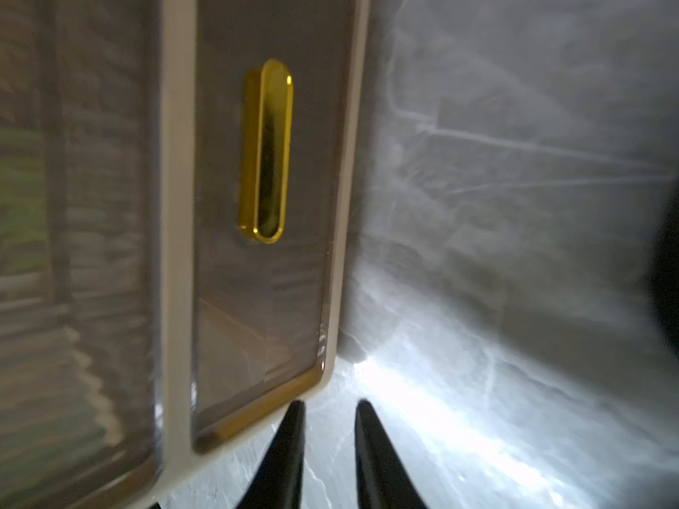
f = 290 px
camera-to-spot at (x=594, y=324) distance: 103 mm
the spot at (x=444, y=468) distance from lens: 134 mm
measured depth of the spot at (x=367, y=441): 75 mm
